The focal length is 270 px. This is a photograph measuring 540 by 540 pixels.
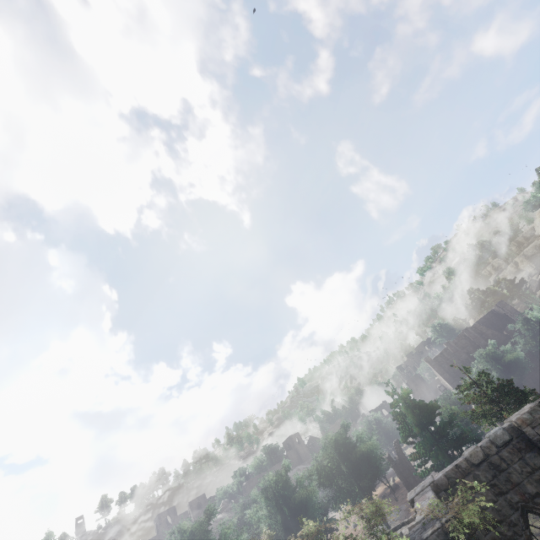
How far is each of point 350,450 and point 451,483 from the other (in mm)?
33181

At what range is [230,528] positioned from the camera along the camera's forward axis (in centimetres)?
2802

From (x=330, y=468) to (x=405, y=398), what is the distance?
2035 centimetres

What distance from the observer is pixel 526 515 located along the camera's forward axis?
30.5ft

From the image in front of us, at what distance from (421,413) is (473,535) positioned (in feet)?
69.9

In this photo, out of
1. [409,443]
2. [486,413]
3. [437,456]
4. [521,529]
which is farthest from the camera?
[409,443]

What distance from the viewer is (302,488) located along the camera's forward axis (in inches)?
1353

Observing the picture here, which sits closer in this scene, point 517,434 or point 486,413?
point 517,434

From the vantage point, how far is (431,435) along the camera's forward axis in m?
23.2

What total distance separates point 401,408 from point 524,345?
3432 centimetres

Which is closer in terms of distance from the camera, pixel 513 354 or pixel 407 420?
pixel 407 420

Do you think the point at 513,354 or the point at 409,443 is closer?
the point at 409,443

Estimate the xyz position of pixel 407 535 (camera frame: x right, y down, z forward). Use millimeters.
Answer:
(8391, 16140, 16422)

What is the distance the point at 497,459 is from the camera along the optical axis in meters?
10.0

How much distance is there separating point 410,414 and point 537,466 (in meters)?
15.7

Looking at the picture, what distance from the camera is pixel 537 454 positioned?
970cm

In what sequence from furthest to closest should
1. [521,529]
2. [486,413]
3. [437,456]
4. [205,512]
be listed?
[205,512] → [437,456] → [486,413] → [521,529]

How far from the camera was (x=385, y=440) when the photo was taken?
61781 millimetres

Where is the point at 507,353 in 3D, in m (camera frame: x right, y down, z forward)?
(36.95, 13.06, 42.00)

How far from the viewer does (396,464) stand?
4141 centimetres

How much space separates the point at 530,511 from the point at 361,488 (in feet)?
105

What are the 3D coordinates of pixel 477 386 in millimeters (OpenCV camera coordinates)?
(13625, 7655, 17688)

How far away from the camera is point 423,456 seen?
23859mm
